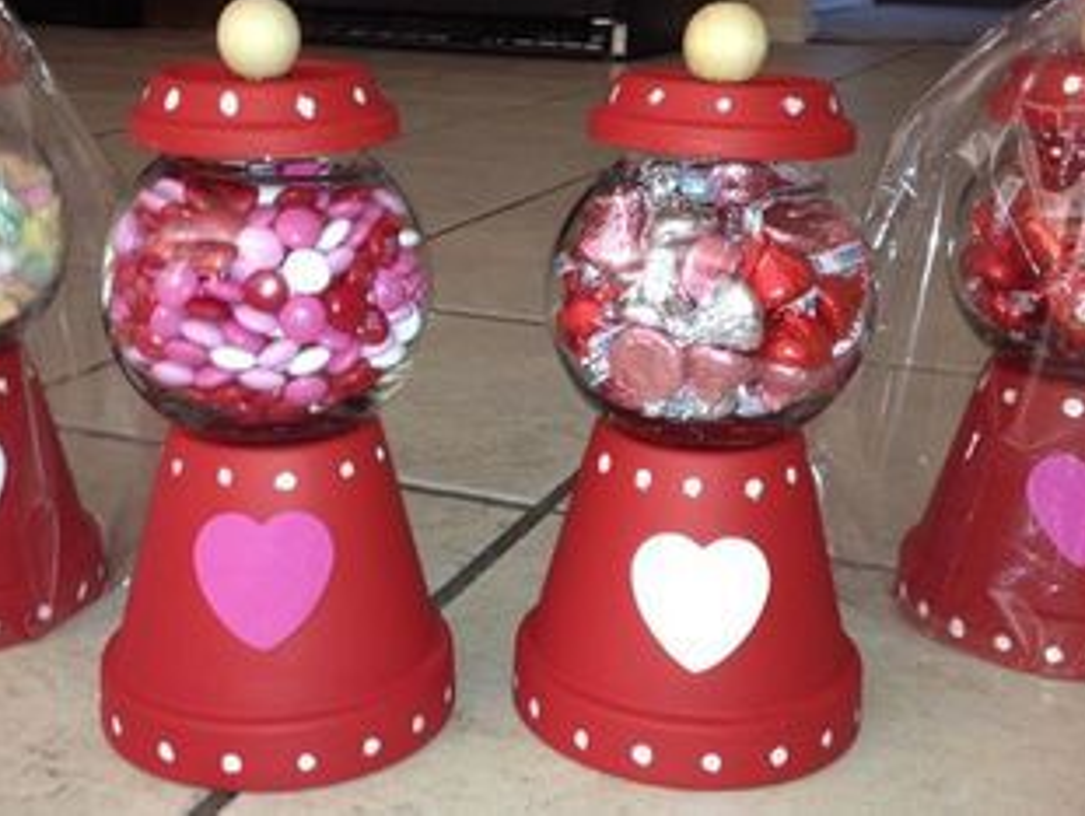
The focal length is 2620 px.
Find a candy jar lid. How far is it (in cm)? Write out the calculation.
Position in the image: (260, 96)
Endpoints: (141, 96), (393, 106)
Span in the image = √((393 − 141)² + (106 − 96)²) = 252 px
True span ≈ 7.8 cm
Depth = focal length × true span ÷ span in the image = 2620 × 7.8 ÷ 252 = 81.1 cm
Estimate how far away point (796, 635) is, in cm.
85.6
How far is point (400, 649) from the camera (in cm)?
86.0
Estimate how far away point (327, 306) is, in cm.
82.7
